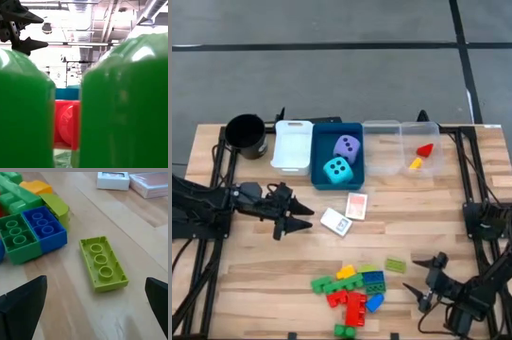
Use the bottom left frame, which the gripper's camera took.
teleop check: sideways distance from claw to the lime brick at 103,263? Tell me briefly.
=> Roughly 0.011 meters to the right.
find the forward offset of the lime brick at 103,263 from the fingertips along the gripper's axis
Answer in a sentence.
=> I'd say 0.044 meters.
